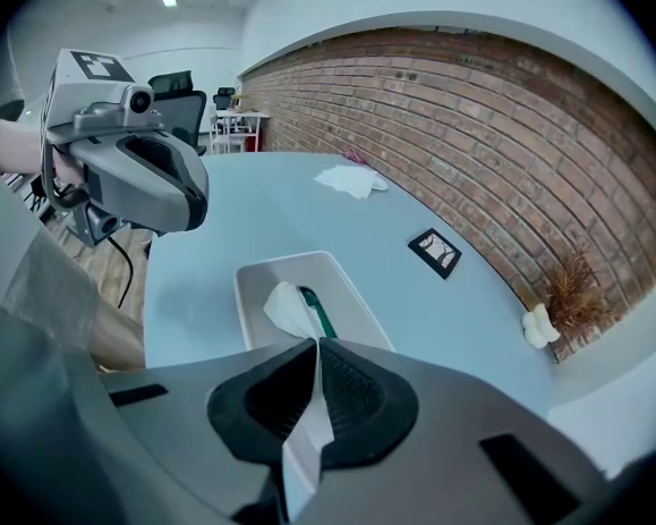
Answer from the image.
Is pixel (x=373, y=228) less than 0.63 m away from where the picture was taken? Yes
Is pixel (x=256, y=227) less than 0.1 m away from where the picture was taken? No
Is pixel (x=417, y=143) less than 0.25 m away from where the picture was taken? No
Is pixel (x=424, y=208) less than 1 m away from where the picture was taken? Yes
Is pixel (x=173, y=299) less than 0.1 m away from where the picture was taken? No
